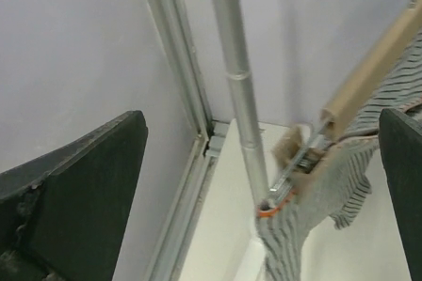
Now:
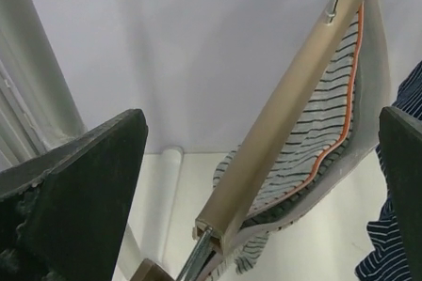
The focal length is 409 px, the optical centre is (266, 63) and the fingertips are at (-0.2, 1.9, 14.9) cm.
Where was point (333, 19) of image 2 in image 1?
[415, 6]
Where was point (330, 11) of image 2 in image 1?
[412, 0]
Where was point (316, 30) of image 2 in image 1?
[402, 15]
